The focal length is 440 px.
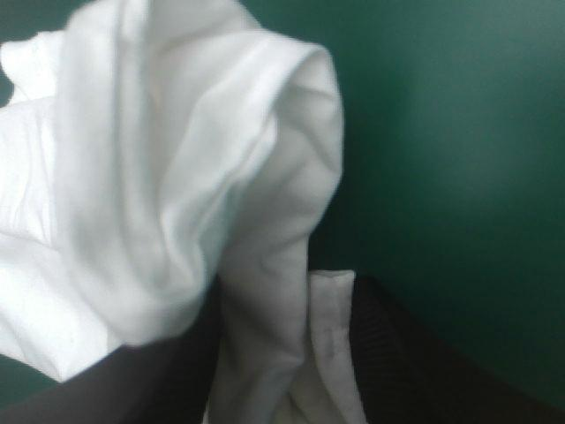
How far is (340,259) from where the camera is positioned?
121 millimetres

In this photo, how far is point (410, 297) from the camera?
112 mm

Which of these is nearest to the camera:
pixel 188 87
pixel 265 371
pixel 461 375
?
pixel 461 375

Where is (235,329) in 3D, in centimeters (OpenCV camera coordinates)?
(-1.2, 3.6, 11.6)

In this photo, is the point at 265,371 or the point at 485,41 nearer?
the point at 485,41

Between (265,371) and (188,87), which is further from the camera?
(265,371)

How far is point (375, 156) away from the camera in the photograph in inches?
4.34

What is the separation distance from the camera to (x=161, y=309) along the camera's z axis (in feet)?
0.28

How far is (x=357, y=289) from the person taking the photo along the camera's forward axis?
111mm

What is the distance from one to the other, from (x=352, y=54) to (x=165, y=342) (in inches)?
3.08

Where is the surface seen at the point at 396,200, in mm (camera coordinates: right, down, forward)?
(29, 2, 109)

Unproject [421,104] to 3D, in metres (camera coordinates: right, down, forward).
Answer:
(0.032, -0.020, 0.101)

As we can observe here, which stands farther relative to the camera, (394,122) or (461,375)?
(394,122)

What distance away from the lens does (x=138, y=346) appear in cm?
8.2

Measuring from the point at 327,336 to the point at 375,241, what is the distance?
3.0 centimetres

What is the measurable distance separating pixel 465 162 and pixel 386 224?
0.03m

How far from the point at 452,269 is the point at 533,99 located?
0.139ft

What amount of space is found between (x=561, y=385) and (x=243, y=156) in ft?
0.29

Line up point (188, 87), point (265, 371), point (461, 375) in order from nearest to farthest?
1. point (461, 375)
2. point (188, 87)
3. point (265, 371)

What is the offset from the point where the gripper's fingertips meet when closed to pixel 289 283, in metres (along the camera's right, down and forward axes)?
(0.001, -0.009, -0.010)

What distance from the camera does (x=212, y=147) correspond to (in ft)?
0.31

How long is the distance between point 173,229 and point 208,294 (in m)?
0.02

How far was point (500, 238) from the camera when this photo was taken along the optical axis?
9.9 cm

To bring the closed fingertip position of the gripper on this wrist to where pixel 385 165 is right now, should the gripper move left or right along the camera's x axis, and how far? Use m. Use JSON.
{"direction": "right", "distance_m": 0.025}

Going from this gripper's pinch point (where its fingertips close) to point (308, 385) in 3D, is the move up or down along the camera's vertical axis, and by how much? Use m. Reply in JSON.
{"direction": "down", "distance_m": 0.022}

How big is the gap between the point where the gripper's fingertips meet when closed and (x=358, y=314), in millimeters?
22

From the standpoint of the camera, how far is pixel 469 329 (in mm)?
106
